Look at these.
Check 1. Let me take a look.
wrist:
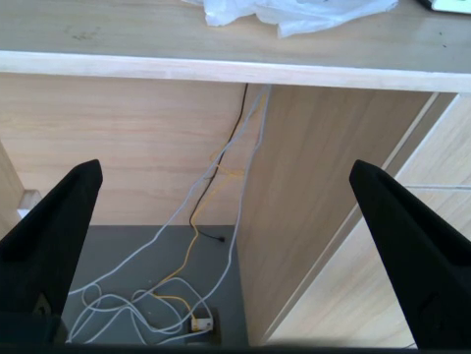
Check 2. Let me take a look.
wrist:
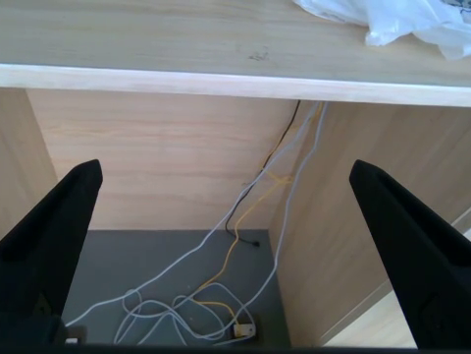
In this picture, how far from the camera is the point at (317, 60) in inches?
9.1in.
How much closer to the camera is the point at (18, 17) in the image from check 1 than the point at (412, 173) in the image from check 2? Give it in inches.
13.7in.
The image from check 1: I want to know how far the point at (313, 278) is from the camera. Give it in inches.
22.8in.
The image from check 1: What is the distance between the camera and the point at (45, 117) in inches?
33.4in.
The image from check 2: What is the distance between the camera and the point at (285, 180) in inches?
42.4in.
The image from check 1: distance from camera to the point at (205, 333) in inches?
40.3in.
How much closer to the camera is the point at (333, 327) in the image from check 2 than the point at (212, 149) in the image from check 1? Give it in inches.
7.5in.
